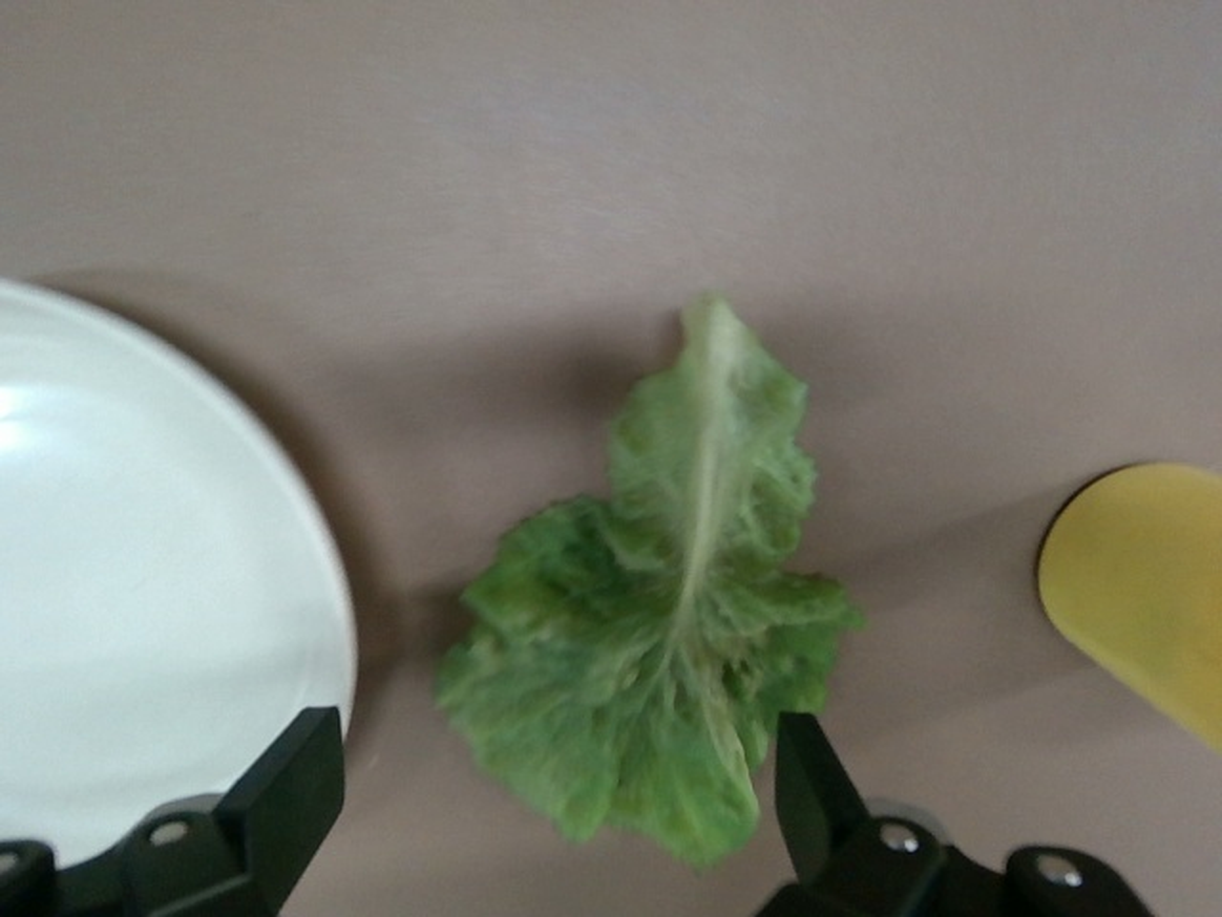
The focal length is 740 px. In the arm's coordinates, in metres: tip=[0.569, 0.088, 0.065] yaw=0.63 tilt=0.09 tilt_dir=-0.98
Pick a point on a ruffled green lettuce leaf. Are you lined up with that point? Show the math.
Ruffled green lettuce leaf: at (659, 652)
Spot straight below the gripper: (577, 632)
Gap right in the image ≈ 0.024 m
Gap up in the image ≈ -0.008 m
Image right, in the arm's axes = (cos(yaw), sin(yaw)) = (cos(0.63), sin(0.63)) = (0.808, 0.589)
Image up, in the arm's axes = (-sin(yaw), cos(yaw)) = (-0.589, 0.808)
Move = gap right · image right + gap up · image up = 0.024 · (0.808, 0.589) + (-0.008) · (-0.589, 0.808) = (0.024, 0.008) m
New position = tip + move = (0.569, 0.088) + (0.024, 0.008) = (0.593, 0.096) m
Distance to move = √(0.024² + 0.008²) = 0.025 m
Lined up (within 0.02 m)? 0.025 ≥ 0.02, so no
